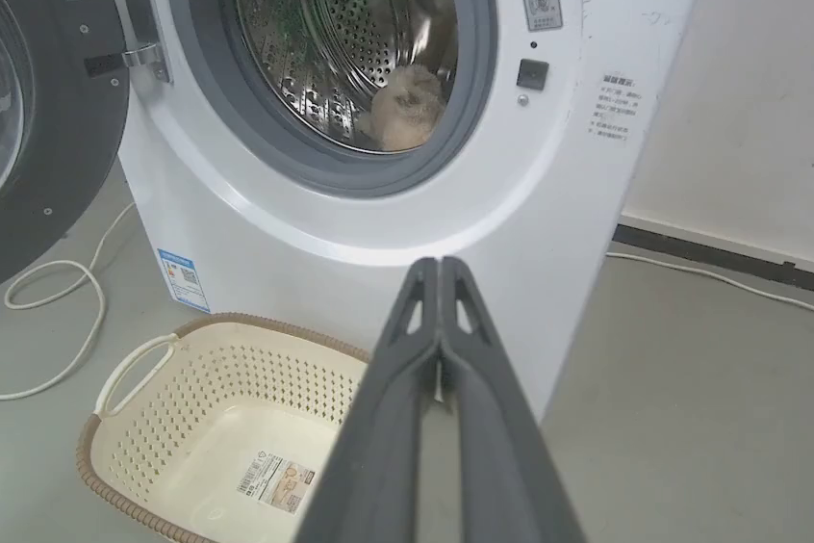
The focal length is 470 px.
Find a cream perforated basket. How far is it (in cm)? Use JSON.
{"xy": [201, 453], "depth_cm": 59.7}
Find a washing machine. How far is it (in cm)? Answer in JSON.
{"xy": [372, 68], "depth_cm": 83.2}
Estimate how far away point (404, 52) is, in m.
0.794
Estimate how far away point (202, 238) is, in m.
0.641
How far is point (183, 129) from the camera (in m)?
0.562
